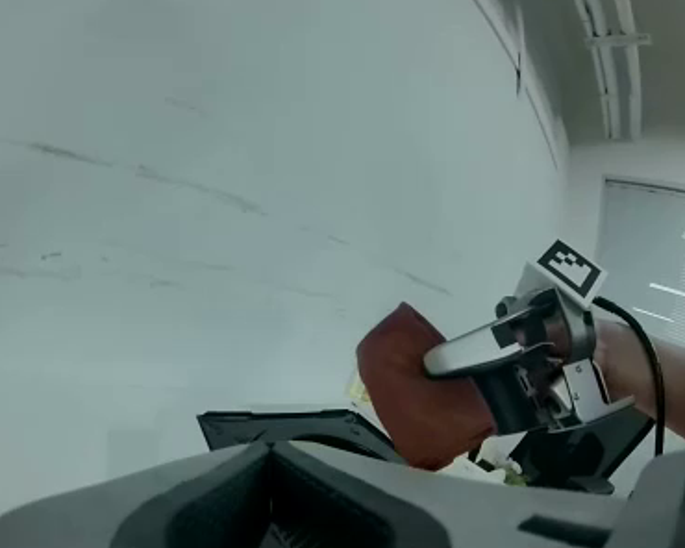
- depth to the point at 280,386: 510 mm
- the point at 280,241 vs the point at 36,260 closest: the point at 36,260
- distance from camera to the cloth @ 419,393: 219 mm
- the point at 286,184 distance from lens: 451 mm
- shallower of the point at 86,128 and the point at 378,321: the point at 86,128
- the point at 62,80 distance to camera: 205 mm
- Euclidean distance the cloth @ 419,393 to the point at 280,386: 365 mm
